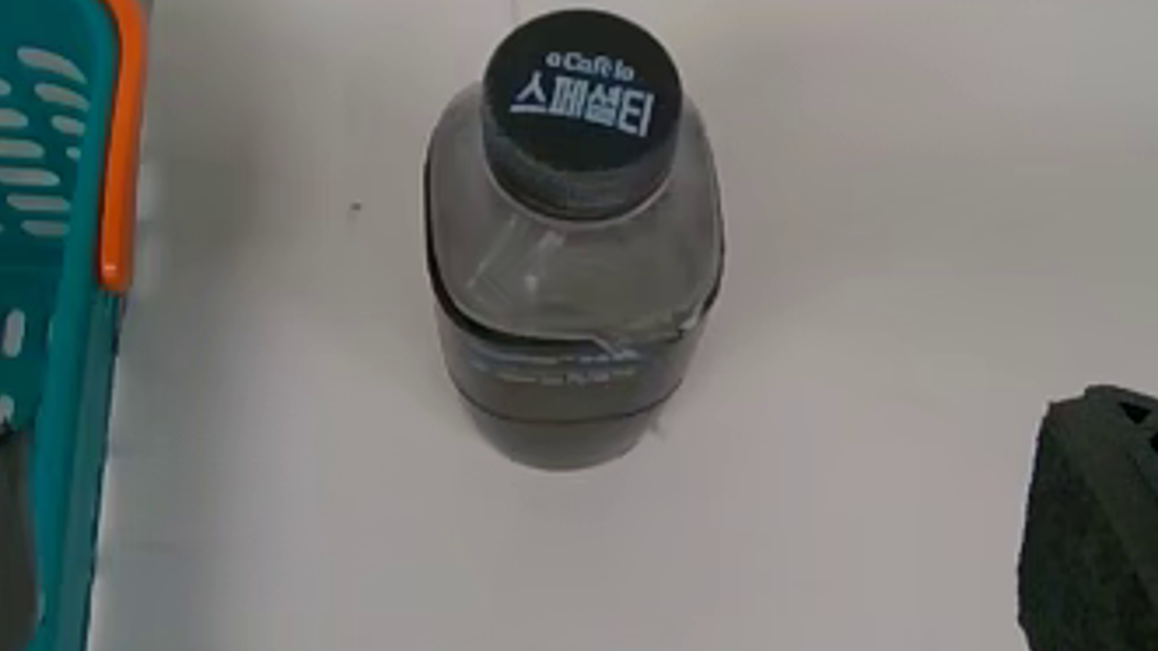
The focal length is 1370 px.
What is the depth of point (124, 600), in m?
0.384
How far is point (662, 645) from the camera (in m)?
0.389
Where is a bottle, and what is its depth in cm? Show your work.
Location: (572, 218)
Edges: (427, 257), (718, 220)
Size in the image = √((718 - 427)² + (257 - 220)²) = 293 px
True size ≈ 6.3 cm
Depth = focal length · true size / size in the image = 1370 · 6.3 / 293 = 29.5 cm
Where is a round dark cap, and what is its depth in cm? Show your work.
Location: (579, 89)
Edges: (582, 12), (582, 218)
Size in the image = 218 - 12 = 206 px
True size ≈ 4.1 cm
Depth = focal length · true size / size in the image = 1370 · 4.1 / 206 = 27.3 cm
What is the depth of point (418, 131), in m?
0.446
